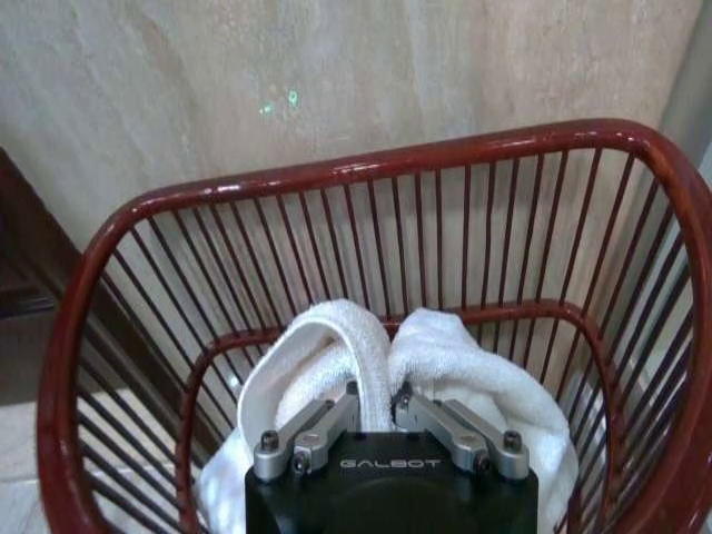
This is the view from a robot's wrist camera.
[INFO] closest to lens, the spot at <183, 221> or the spot at <157, 124>: The spot at <157, 124>
[INFO] the spot at <305, 265>/the spot at <496, 56> closer to camera: The spot at <496, 56>
[INFO] range to the spot at <309, 136>: 23.5 cm
[INFO] est. distance the spot at <496, 56> to the spot at <183, 221>: 23.5 cm
[INFO] d(the spot at <309, 136>, the spot at <157, 124>): 9.9 cm
[INFO] est. distance the spot at <26, 129> to the spot at <305, 265>: 19.8 cm
